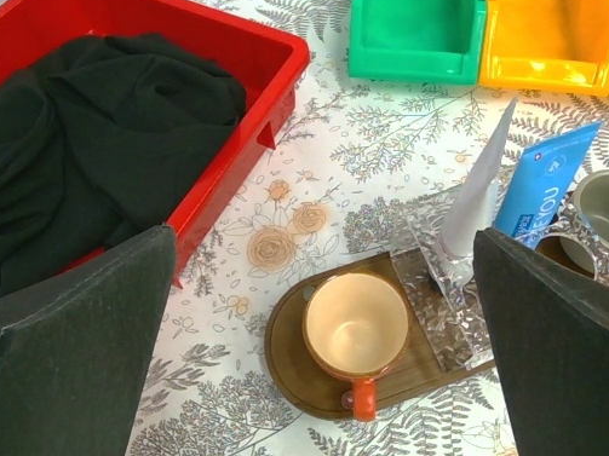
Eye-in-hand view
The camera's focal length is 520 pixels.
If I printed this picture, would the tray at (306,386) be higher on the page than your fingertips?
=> No.
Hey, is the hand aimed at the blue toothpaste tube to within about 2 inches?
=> No.
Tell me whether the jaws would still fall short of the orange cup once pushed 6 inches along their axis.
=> No.
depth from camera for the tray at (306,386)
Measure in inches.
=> 13.2 inches.
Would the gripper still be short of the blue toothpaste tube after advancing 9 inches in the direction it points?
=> No.
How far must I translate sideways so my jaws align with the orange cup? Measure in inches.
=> Right by 0.7 inches.
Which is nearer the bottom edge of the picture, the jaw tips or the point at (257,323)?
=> The point at (257,323).
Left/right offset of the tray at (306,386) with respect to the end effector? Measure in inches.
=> Left by 0.6 inches.
